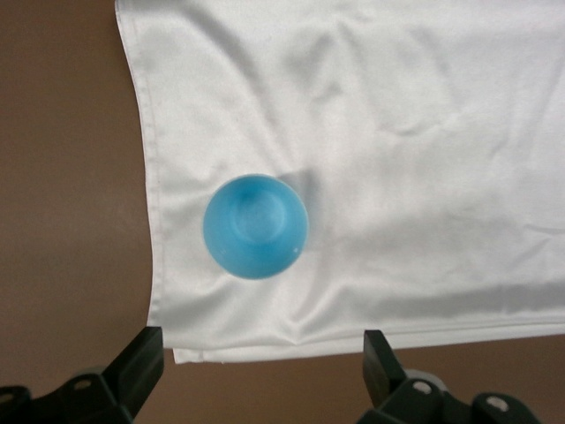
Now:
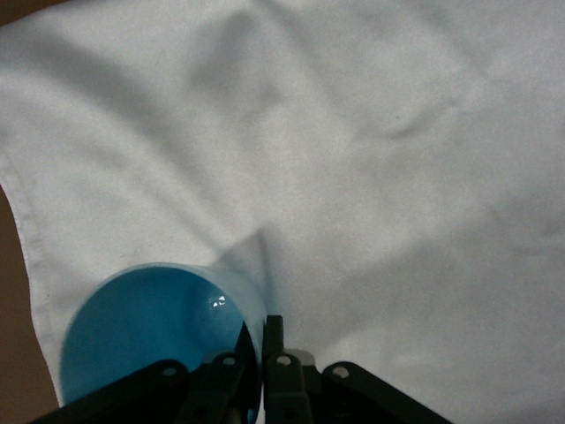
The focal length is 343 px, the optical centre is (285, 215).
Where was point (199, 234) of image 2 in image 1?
[269, 164]
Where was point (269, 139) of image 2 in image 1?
[326, 115]
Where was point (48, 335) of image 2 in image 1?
[156, 207]
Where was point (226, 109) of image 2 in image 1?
[304, 88]
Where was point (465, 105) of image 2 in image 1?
[444, 125]
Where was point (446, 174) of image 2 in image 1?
[423, 163]
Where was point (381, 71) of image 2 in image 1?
[403, 92]
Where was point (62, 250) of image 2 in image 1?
[172, 154]
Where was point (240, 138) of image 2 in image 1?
[309, 110]
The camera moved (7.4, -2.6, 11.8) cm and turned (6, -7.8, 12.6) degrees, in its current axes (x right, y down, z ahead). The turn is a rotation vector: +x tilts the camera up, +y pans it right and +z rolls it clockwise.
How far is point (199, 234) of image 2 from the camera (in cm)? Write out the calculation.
In image 1: (269, 164)
Lens distortion: small
Without the rotation = (269, 164) rotated by (-6, 7.8, -12.6) degrees = (309, 200)
Parallax in x = 309 - 199 = 110 px
Pixels from centre = 309 - 285 = 24 px
Depth = (focal length * move right - pixels from centre * move ahead) / parallax = (343 * 7.4 - 24 * 11.8) / 110 = (2538.2 - 283.2) / 110 = 2255 / 110 = 20.5 cm
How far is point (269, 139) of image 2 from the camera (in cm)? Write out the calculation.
In image 1: (326, 115)
Lens distortion: small
Without the rotation = (326, 115) rotated by (-6, 7.8, -12.6) degrees = (353, 139)
Parallax in x = 353 - 269 = 84 px
Pixels from centre = 353 - 285 = 68 px
Depth = (focal length * move right - pixels from centre * move ahead) / parallax = (343 * 7.4 - 68 * 11.8) / 84 = (2538.2 - 802.4) / 84 = 1735.8 / 84 = 20.7 cm
